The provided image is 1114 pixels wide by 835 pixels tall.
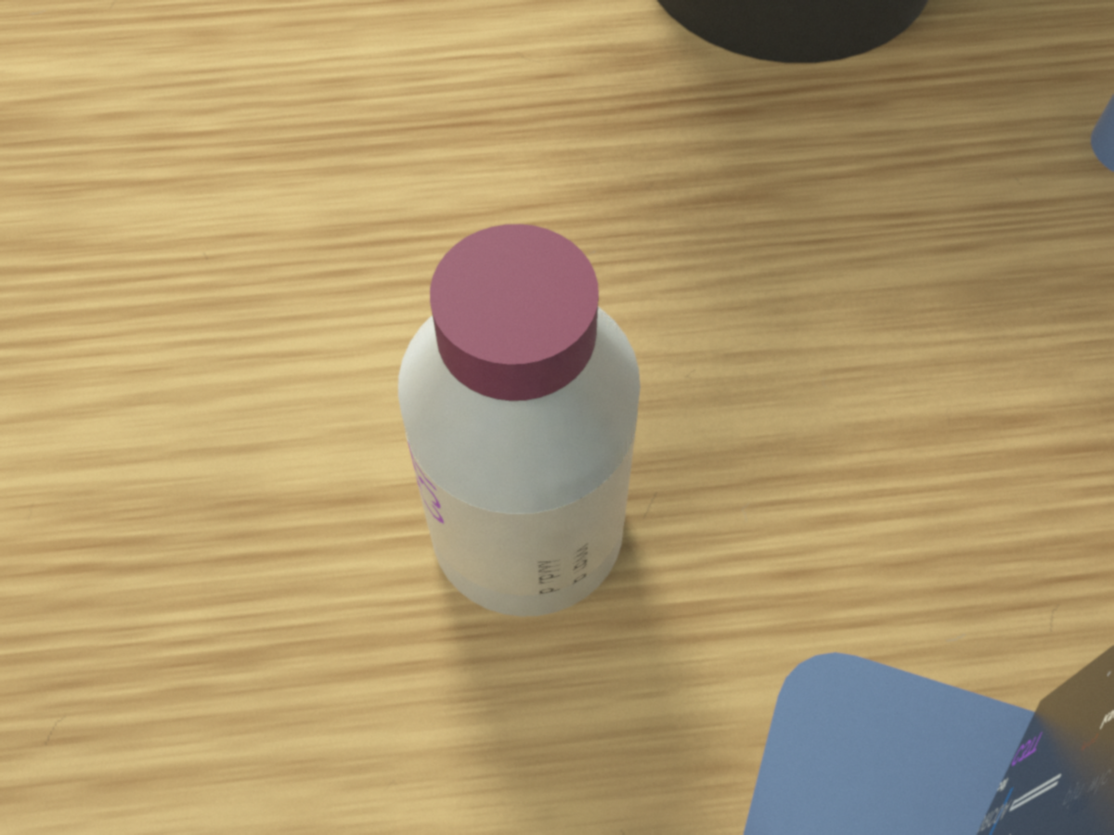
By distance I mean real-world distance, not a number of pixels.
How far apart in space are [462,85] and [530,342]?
19.2cm

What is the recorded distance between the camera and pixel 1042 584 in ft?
0.971

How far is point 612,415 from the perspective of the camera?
230 mm

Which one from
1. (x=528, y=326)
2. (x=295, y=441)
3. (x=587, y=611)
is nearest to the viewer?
(x=528, y=326)

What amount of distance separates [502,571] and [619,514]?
2.9 centimetres

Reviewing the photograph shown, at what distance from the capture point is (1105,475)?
310 millimetres

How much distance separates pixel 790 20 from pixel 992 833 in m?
0.234

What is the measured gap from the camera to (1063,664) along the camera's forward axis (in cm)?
28.6

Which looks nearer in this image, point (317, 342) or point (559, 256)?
point (559, 256)

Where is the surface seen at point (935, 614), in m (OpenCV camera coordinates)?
(0.092, 0.048, 0.292)

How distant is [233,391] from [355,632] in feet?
0.254

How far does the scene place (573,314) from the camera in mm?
210

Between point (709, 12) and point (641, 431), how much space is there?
14.2 cm

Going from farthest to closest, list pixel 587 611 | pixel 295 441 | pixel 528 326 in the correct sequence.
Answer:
pixel 295 441, pixel 587 611, pixel 528 326

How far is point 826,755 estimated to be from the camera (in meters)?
0.276

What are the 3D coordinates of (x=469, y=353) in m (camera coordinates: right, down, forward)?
(-0.015, -0.011, 0.206)

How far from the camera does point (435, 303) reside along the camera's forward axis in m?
0.211

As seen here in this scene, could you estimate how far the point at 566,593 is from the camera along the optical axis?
284 mm

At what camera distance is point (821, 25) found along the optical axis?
0.361 meters

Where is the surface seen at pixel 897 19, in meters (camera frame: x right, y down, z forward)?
(0.105, -0.123, 0.371)

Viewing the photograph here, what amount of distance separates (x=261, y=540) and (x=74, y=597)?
4.7 centimetres

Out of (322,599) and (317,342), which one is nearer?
(322,599)

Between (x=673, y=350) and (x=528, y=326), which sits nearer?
(x=528, y=326)
